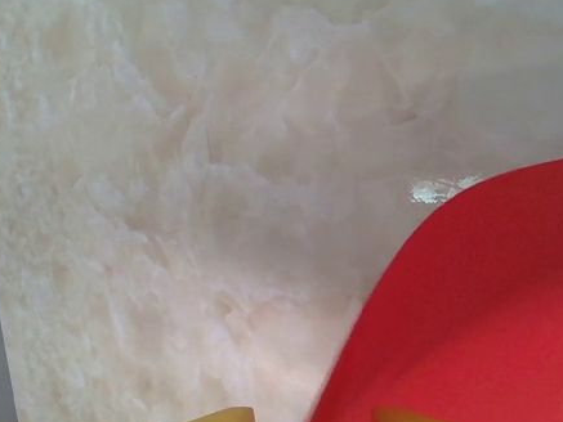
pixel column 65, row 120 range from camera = 363 millimeters
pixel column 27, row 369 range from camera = 487 millimeters
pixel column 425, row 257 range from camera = 185 millimeters
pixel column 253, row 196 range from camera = 244 millimeters
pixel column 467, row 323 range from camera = 175 millimeters
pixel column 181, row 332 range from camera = 302 millimeters
